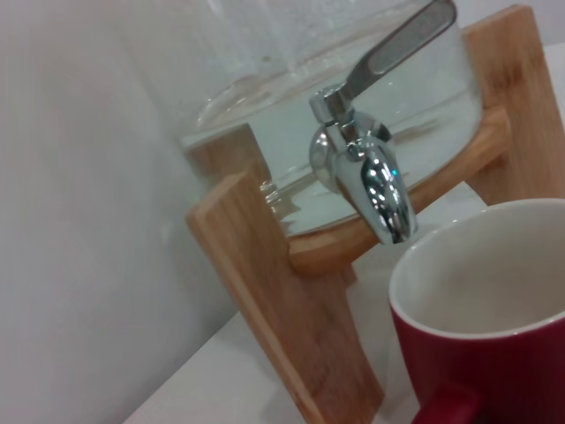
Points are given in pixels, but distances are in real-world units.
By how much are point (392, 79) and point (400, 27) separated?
1.64 inches

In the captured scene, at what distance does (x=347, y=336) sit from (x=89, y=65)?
0.242 metres

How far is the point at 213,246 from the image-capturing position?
208 millimetres

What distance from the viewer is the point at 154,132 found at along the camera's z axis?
0.387m

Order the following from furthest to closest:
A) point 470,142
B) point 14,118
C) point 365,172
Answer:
1. point 14,118
2. point 470,142
3. point 365,172

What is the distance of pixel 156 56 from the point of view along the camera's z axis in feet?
1.275

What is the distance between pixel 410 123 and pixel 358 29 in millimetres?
45

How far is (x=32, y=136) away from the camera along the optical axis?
33.3 cm

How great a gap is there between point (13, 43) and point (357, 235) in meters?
0.245

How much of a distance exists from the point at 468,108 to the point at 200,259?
237mm

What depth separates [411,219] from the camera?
0.175 meters

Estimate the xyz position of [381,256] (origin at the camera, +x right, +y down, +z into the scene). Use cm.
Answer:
(7.7, 3.1, 39.5)

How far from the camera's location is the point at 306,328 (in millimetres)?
236

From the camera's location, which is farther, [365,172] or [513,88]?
[513,88]

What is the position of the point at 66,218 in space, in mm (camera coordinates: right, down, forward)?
(-134, 3, 347)

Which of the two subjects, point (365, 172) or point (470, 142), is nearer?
point (365, 172)

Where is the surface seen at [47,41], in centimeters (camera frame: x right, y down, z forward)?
(-14.3, -10.8, 33.9)

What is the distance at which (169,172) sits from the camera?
396 millimetres

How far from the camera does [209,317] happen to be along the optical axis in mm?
419

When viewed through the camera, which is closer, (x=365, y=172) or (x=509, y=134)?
(x=365, y=172)

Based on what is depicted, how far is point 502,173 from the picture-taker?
281 millimetres

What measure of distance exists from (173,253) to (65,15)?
0.174 m

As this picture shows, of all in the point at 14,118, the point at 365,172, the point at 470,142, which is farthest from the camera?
the point at 14,118
